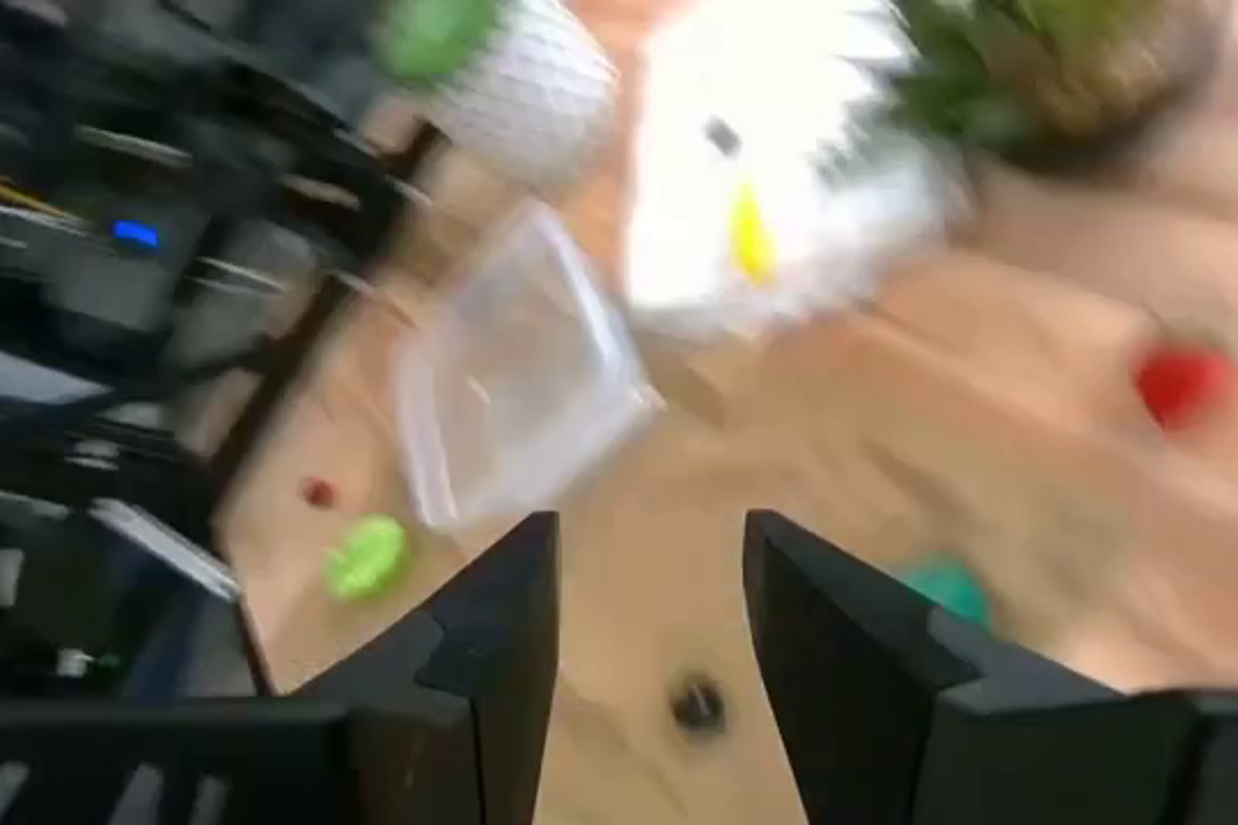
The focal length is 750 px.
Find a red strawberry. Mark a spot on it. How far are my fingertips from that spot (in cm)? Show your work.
Where the fingertips would meet: at (664, 541), depth ≈ 10.9 cm
Red strawberry: at (1186, 379), depth ≈ 29.0 cm
Ahead = object depth − fingertip depth = 29.0 − 10.9 = 18.1 cm
Right of the fingertips ≈ 22.3 cm
Down from the fingertips ≈ -3.3 cm
Distance = √(ahead² + right² + down²) = √(18.1² + 22.3² + (-3.3)²) = 28.9 cm
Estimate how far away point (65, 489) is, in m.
0.70
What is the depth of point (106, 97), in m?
0.49
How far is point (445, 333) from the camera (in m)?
0.54
